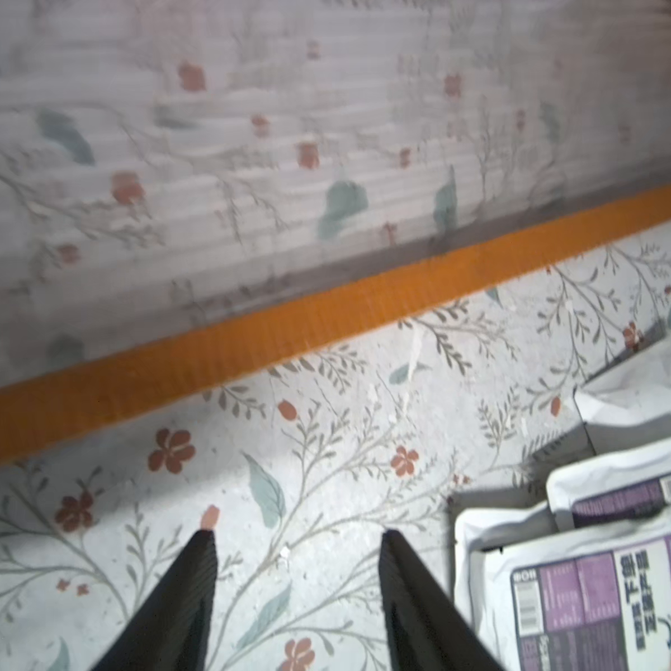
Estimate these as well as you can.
Need to align with the white-backed bag at (584, 599): what's my horizontal and vertical correction?
a: right: 0.13 m and down: 0.09 m b: right: 0.13 m and up: 0.09 m c: left: 0.13 m and down: 0.09 m d: left: 0.13 m and up: 0.09 m
a
Distance the end effector must still advance to draw level with the white-backed bag at (584, 599)?
a: 0.04 m b: 0.03 m
a
Before approaching the barcode at (528, 595), how far must I move horizontally and vertically to be lined up?
a: left: 0.11 m and down: 0.09 m b: right: 0.11 m and up: 0.09 m c: left: 0.11 m and up: 0.09 m d: right: 0.11 m and down: 0.09 m
d
